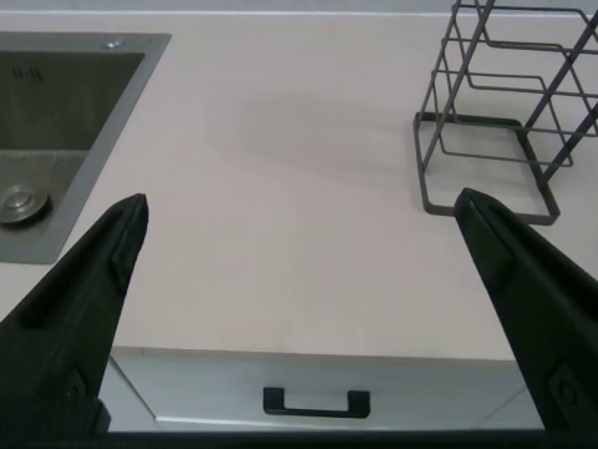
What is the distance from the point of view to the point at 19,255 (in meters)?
0.325

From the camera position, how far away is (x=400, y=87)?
51.9 centimetres

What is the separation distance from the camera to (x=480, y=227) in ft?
0.379

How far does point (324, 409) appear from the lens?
389mm

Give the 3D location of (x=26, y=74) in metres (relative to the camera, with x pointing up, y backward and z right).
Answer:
(0.221, -0.578, -0.400)

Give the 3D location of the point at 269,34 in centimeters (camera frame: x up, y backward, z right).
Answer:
(28.3, -61.0, -4.4)

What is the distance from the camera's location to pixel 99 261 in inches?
3.63

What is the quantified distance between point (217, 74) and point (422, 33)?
1.056 ft

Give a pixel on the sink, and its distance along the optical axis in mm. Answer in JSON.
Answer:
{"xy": [3, 112], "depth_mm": 615}

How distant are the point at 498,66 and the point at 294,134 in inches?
12.58

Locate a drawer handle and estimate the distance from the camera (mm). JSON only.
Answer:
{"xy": [314, 402], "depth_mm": 378}

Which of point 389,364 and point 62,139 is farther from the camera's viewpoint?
point 62,139

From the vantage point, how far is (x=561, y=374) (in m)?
0.085

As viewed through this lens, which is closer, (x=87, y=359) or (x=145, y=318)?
(x=87, y=359)

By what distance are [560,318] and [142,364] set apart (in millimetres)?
288

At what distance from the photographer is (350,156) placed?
0.426 meters

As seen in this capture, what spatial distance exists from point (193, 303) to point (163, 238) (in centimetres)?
7.2

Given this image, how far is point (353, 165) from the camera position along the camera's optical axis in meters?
0.417

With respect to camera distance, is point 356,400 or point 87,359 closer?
point 87,359
